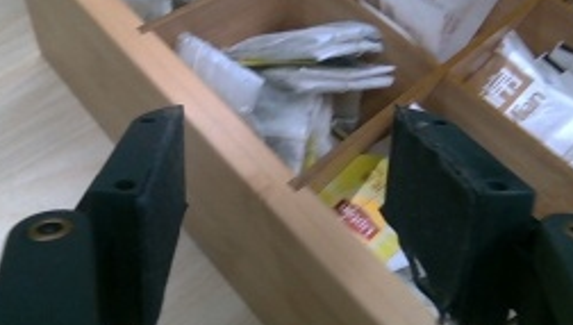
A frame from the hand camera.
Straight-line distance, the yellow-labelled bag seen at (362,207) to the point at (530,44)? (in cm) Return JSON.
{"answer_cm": 11.7}

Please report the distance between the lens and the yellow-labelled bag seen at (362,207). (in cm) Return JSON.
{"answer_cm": 15.0}

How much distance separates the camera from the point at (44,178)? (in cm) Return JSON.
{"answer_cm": 20.0}

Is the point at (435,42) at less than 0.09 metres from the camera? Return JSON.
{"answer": false}

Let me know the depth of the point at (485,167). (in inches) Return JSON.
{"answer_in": 3.2}

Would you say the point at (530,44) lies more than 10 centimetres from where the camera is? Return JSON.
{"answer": true}

